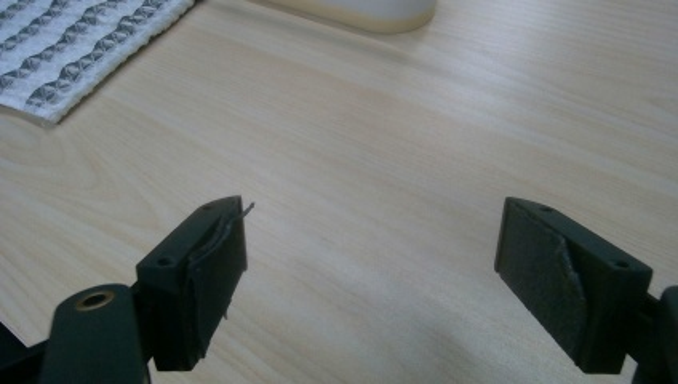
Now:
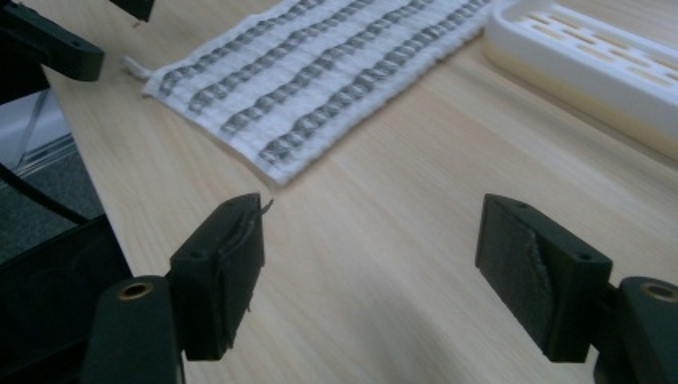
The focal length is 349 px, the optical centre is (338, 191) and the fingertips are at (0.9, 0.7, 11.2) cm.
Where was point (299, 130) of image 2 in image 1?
[66, 76]
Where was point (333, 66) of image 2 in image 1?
[97, 21]
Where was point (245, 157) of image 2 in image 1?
[13, 108]
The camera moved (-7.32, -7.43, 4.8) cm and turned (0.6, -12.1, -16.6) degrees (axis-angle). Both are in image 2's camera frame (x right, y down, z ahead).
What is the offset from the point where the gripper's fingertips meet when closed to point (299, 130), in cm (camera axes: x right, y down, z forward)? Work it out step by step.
Same point in image 1: (66, 76)
Lens distortion: small
With the camera's turn undone = (66, 76) rotated by (-0.6, 12.1, 16.6) degrees = (205, 38)
Disparity in x = 205 - 299 = -94 px
Pixels from centre = 205 - 338 = -133 px
Depth = (focal length * move right - pixels from centre * move ahead) / disparity = (349 * (-7.32) - (-133) * 4.8) / (-94) = (-2554.68 - (-638.4)) / (-94) = -1916.28 / (-94) = 20.4 cm
Right of the camera = (x - centre x) * depth / focal length = (299 - 338) * 20.4 / 349 = -2.3 cm
Down from the camera = (y - centre y) * depth / focal length = (130 - 191) * 20.4 / 349 = -3.6 cm
Offset = (right, down, depth) - fingertips = (-2.3, -3.6, 20.4) - (0.9, 0.7, 11.2) = (-3.2, -4.3, 9.2) cm
Would closing now pinch that exact spot? no
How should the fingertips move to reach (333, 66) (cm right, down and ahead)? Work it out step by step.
Same point in image 1: (97, 21)
Lens distortion: small
With the camera's turn undone = (97, 21) rotated by (-0.6, 12.1, 16.6) degrees = (243, -4)
Disparity in x = 243 - 333 = -90 px
Pixels from centre = 243 - 338 = -95 px
Depth = (focal length * move right - pixels from centre * move ahead) / disparity = (349 * (-7.32) - (-95) * 4.8) / (-90) = (-2554.68 - (-456)) / (-90) = -2098.68 / (-90) = 23.3 cm
Right of the camera = (x - centre x) * depth / focal length = (333 - 338) * 23.3 / 349 = -0.3 cm
Down from the camera = (y - centre y) * depth / focal length = (66 - 191) * 23.3 / 349 = -8.3 cm
Offset = (right, down, depth) - fingertips = (-0.3, -8.3, 23.3) - (0.9, 0.7, 11.2) = (-1.2, -9.0, 12.1) cm
Would closing now pinch that exact spot? no
